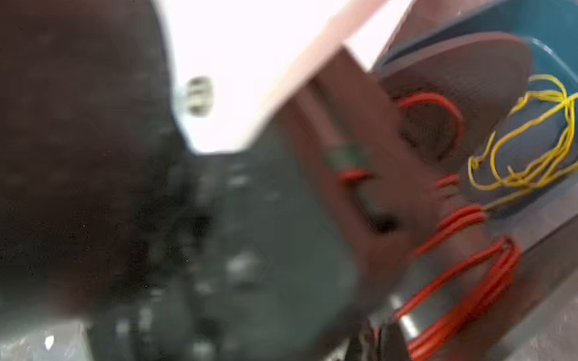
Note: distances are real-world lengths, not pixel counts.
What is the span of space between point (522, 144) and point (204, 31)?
15.19 inches

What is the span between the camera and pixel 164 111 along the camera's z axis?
0.209ft

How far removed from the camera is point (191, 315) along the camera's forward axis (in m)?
0.078

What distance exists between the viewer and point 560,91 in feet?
1.279

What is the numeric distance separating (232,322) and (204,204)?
17mm

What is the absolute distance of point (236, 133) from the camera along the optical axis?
0.063 meters

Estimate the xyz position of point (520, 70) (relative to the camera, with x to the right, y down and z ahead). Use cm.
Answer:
(9.6, -4.2, 16.2)

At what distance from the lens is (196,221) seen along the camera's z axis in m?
0.073

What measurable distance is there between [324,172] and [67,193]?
0.031 metres

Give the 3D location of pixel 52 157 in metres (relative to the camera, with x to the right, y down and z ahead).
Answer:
(-0.027, -0.003, 0.057)

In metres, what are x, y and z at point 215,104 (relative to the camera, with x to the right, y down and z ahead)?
(-0.010, -0.010, 0.062)

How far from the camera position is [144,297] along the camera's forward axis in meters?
0.079

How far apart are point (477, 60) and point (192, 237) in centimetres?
11.7

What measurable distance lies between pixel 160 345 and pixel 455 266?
0.106 m

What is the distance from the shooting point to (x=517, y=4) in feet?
1.227

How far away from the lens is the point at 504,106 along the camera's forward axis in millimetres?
180

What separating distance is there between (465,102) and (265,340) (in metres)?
0.127

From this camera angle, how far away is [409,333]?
151 mm
